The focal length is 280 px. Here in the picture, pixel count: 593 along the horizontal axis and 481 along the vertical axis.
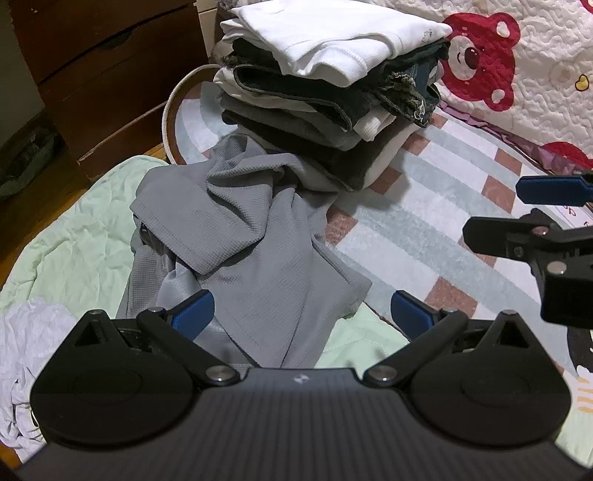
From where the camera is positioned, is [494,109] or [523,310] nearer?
[523,310]

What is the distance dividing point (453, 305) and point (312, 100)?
0.289 metres

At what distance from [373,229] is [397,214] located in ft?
0.157

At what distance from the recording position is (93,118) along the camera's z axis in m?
0.449

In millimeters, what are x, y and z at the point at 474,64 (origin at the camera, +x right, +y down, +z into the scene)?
(399, -392, 448)

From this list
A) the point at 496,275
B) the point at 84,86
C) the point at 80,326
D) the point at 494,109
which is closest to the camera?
the point at 80,326

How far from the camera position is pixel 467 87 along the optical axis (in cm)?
50.2

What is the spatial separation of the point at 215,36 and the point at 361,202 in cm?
72.3

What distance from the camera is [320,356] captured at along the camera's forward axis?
267 mm

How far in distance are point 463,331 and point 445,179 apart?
0.408 meters

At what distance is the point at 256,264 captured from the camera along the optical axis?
0.326 metres

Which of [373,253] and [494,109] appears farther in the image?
[494,109]

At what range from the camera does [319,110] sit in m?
0.286

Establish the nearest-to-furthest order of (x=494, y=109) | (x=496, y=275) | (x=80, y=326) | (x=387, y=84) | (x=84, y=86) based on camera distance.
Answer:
(x=80, y=326) < (x=387, y=84) < (x=496, y=275) < (x=84, y=86) < (x=494, y=109)

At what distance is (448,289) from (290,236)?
215 millimetres

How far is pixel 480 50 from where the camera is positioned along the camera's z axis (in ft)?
1.359

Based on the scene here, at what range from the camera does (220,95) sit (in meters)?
0.479

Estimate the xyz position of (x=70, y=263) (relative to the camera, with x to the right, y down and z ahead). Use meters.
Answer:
(-0.371, 0.045, 0.335)

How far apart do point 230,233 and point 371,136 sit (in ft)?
0.667

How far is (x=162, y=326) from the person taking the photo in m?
0.084

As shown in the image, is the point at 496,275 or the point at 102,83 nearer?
the point at 496,275

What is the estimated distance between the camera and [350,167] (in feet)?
1.228

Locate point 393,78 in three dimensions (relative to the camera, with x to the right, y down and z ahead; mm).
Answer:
(104, -175, 261)
